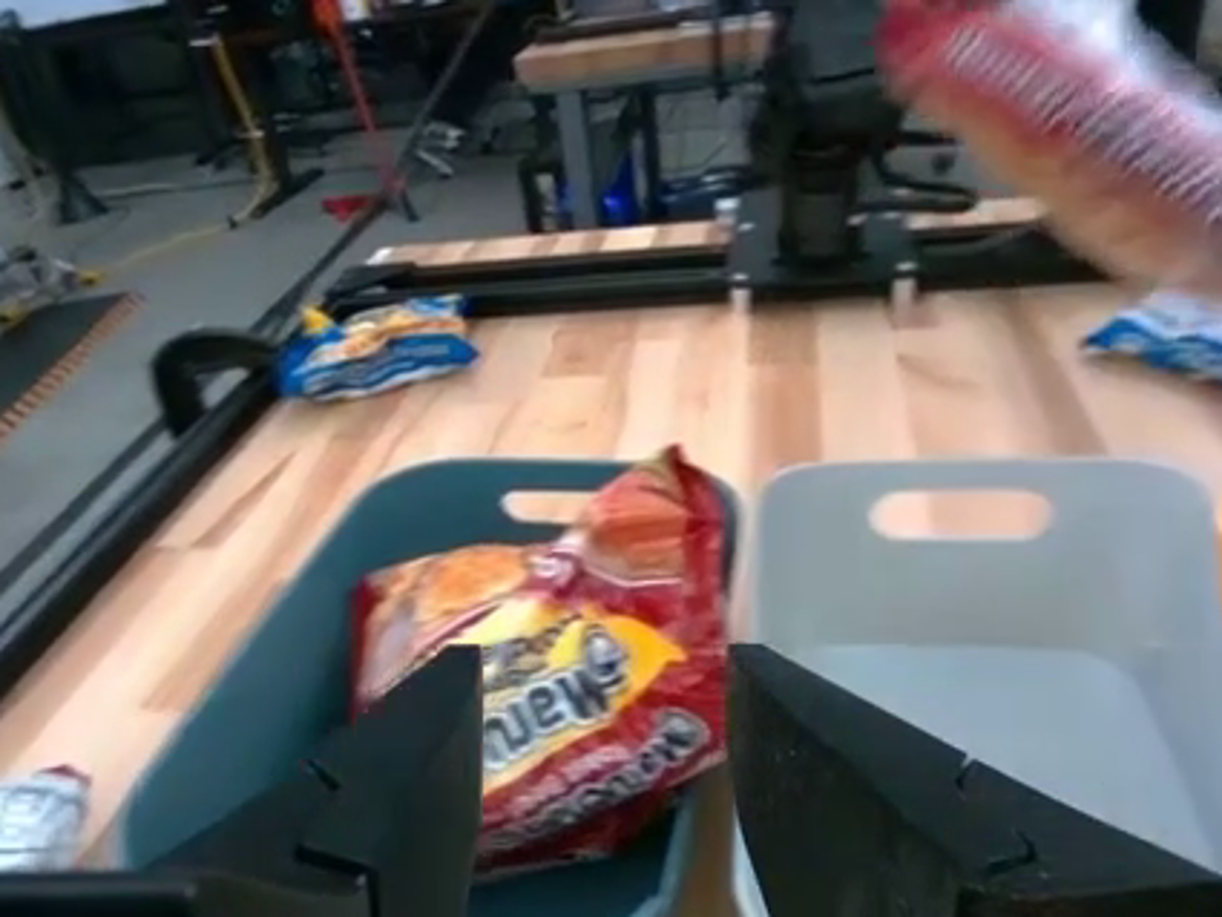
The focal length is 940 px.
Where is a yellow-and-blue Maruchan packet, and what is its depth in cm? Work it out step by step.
Position in the image: (401, 343)
Opposite edges: (279, 360), (468, 338)
Apparent span = √((468 - 279)² + (360 - 338)²) = 190 px
Actual span ≈ 13.1 cm
Depth = focal length × actual span / apparent span = 940 × 13.1 / 190 = 64.8 cm
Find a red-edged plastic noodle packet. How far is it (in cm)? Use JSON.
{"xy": [1096, 125], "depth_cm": 26.4}
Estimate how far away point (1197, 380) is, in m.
0.478
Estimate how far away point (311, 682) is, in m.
0.336
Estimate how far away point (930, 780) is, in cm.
7.1
